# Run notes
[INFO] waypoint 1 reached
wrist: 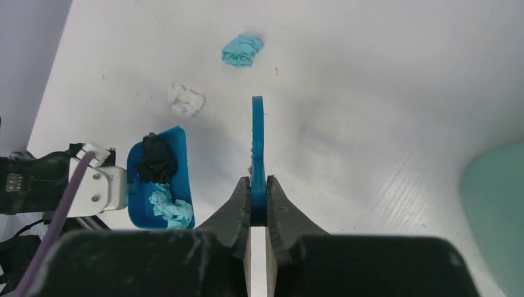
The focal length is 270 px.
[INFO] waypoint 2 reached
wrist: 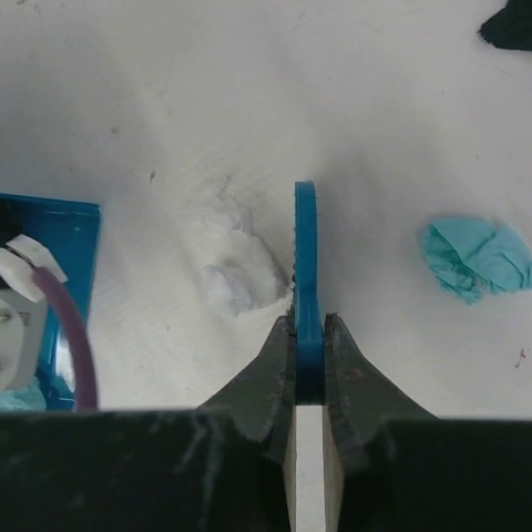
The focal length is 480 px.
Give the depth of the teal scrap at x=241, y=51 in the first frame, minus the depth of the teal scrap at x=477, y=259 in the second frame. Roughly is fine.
14 cm
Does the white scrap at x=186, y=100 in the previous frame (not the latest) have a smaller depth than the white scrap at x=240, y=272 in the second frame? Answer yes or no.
no
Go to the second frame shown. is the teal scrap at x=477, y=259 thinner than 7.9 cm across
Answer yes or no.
yes
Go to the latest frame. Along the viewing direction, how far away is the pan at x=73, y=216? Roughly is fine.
28 cm
